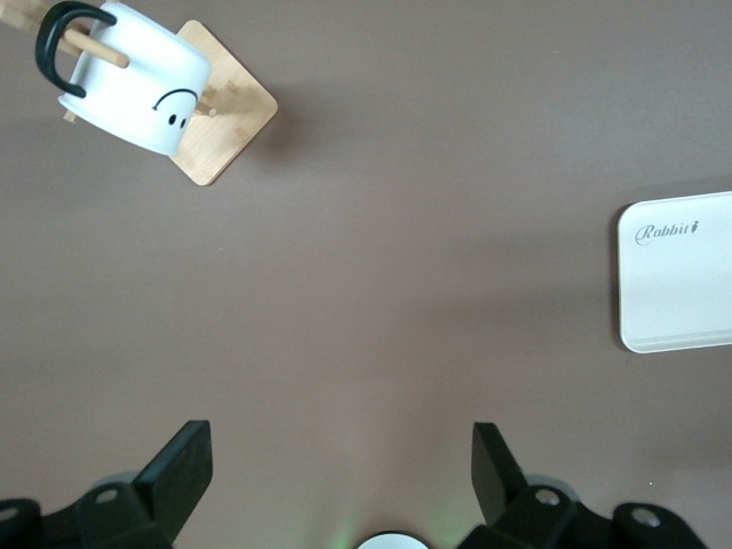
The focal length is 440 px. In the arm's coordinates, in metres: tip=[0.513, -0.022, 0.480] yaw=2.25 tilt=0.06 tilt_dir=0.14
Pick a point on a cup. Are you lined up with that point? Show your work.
Cup: at (143, 102)
Where the gripper would land: (373, 275)
Error right in the image ≈ -0.164 m
Error up in the image ≈ 0.173 m
Image right, in the arm's axes = (cos(yaw), sin(yaw)) = (cos(2.25), sin(2.25)) = (-0.628, 0.778)
Image up, in the arm's axes = (-sin(yaw), cos(yaw)) = (-0.778, -0.628)
Move = error right × image right + error up × image up = -0.164 × (-0.628, 0.778) + 0.173 × (-0.778, -0.628) = (-0.032, -0.236) m
New position = tip + move = (0.513, -0.022) + (-0.032, -0.236) = (0.481, -0.258) m
Distance to move = √((-0.032)² + (-0.236)²) = 0.238 m
Lined up (within 0.02 m)? 0.238 ≥ 0.02, so no
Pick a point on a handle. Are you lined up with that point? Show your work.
Handle: at (49, 46)
Where the gripper would land: (373, 275)
Error right in the image ≈ -0.208 m
Error up in the image ≈ 0.203 m
Image right, in the arm's axes = (cos(yaw), sin(yaw)) = (cos(2.25), sin(2.25)) = (-0.628, 0.778)
Image up, in the arm's axes = (-sin(yaw), cos(yaw)) = (-0.778, -0.628)
Move = error right × image right + error up × image up = -0.208 × (-0.628, 0.778) + 0.203 × (-0.778, -0.628) = (-0.027, -0.289) m
New position = tip + move = (0.513, -0.022) + (-0.027, -0.289) = (0.486, -0.311) m
Distance to move = √((-0.027)² + (-0.289)²) = 0.290 m
Lined up (within 0.02 m)? 0.290 ≥ 0.02, so no
